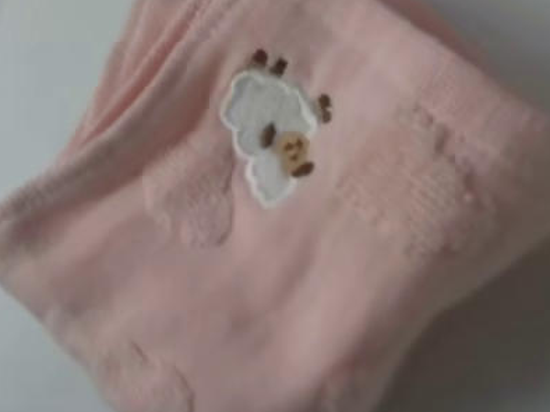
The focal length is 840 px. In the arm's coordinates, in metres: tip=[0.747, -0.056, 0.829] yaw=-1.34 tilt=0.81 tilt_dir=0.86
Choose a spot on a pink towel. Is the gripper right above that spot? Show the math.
Pink towel: pixel (295, 171)
Where the gripper would land: (495, 324)
Error right in the picture ≈ -0.033 m
Error up in the picture ≈ 0.036 m
Picture right, in the arm's axes = (cos(yaw), sin(yaw)) = (cos(-1.34), sin(-1.34)) = (0.229, -0.973)
Picture up, in the arm's axes = (-sin(yaw), cos(yaw)) = (0.973, 0.229)
Move = error right × picture right + error up × picture up = -0.033 × (0.229, -0.973) + 0.036 × (0.973, 0.229) = (0.027, 0.040) m
Goal = tip + move = (0.747, -0.056) + (0.027, 0.040) = (0.774, -0.016) m
Length of the move = √(0.027² + 0.040²) = 0.048 m
Lined up (within 0.02 m)? 0.048 ≥ 0.02, so no
